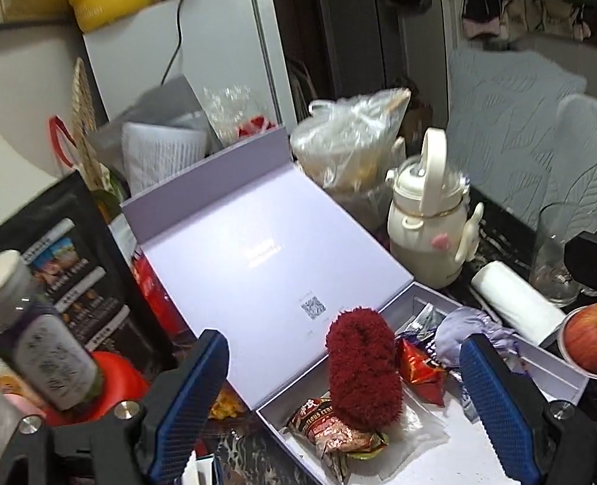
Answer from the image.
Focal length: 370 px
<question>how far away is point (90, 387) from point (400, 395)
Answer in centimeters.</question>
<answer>about 24.2cm</answer>
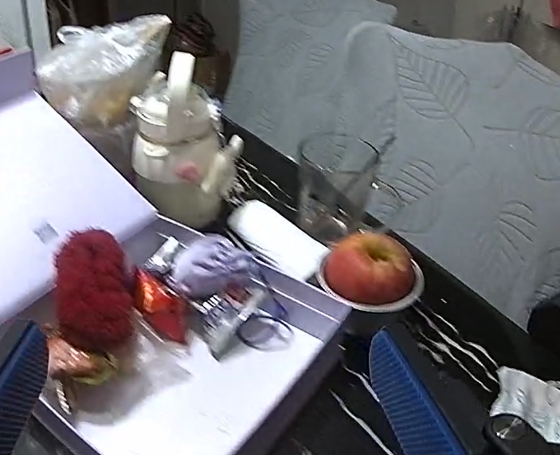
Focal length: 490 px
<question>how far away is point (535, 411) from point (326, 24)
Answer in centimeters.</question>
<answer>about 81.7cm</answer>
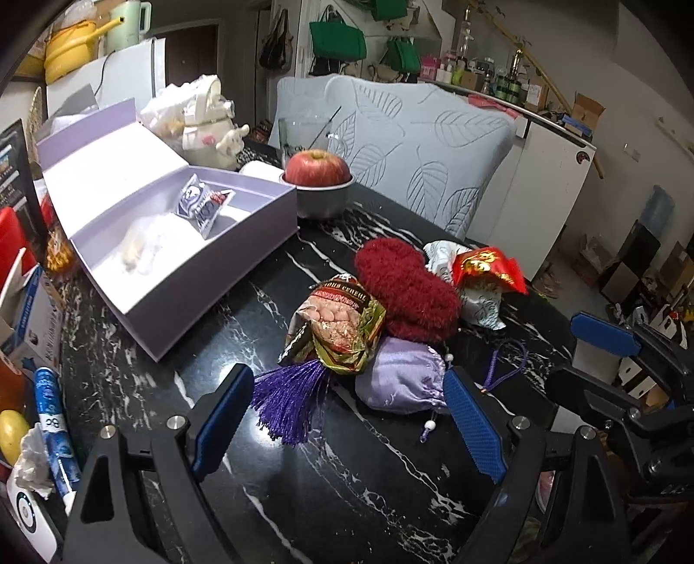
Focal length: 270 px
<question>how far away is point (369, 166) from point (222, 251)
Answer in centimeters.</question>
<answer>about 41.5cm</answer>
